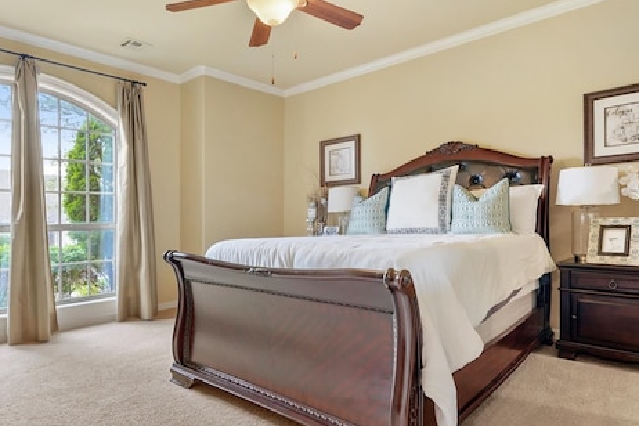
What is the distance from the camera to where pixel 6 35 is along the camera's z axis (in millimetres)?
3396

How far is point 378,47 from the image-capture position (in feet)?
13.6

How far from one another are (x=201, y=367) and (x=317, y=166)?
124 inches

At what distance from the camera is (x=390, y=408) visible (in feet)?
5.20

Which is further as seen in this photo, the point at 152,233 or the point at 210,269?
the point at 152,233

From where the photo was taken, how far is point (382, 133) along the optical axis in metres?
4.52

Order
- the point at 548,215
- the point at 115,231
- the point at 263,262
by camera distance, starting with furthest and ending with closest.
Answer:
1. the point at 115,231
2. the point at 548,215
3. the point at 263,262

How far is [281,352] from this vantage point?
2000 millimetres

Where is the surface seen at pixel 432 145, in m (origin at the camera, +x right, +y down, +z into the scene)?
(1.09, -0.66, 4.16)

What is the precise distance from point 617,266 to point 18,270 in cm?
454

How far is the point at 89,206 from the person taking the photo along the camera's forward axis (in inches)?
161

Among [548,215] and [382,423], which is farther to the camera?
[548,215]

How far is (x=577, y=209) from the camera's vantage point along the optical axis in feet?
11.1

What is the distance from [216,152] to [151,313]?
1875 mm

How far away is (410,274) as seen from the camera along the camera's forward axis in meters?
1.53

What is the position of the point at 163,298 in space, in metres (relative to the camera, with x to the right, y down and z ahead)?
(-1.79, 0.97, 4.56)

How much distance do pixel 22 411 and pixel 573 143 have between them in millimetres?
4171

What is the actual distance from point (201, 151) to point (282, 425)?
3.21 metres

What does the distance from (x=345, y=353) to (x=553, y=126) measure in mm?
2817

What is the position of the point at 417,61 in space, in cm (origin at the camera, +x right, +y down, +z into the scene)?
(97, -154, 427)

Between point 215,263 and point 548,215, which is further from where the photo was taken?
point 548,215

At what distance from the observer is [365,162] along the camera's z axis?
183 inches

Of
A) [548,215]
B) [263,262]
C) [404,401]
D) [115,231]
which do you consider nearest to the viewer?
[404,401]
